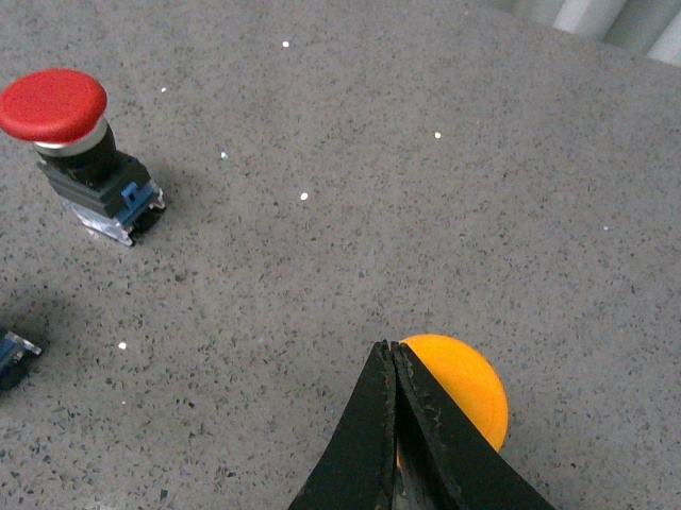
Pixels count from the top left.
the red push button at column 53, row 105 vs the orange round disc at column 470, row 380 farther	the red push button
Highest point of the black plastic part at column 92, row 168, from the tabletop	5.6 cm
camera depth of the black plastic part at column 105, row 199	18.2 cm
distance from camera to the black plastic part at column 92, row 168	17.2 cm
